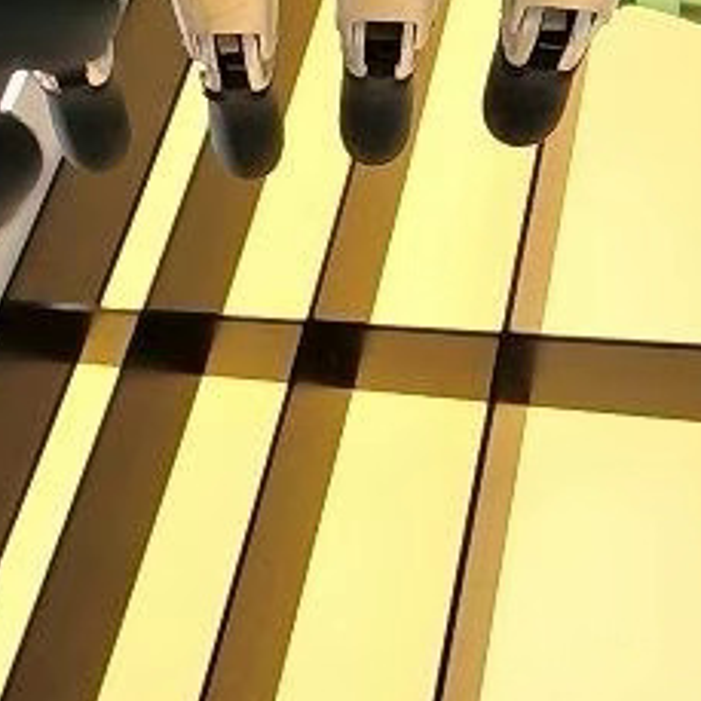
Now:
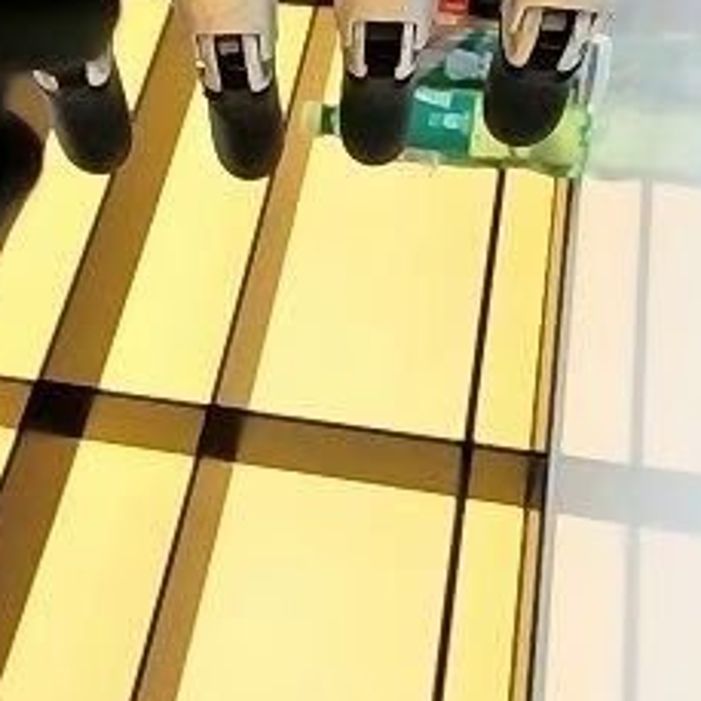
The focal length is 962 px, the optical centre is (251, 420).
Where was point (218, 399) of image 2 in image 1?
[512, 325]
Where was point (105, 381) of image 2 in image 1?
[378, 315]
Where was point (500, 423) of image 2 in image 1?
out of view
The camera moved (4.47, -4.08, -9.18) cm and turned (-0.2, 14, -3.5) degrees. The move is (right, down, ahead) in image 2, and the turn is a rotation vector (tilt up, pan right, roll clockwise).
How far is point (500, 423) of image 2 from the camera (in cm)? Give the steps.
In image 1: out of view, so can't triangulate
Depth by eye ≈ 76.2 cm
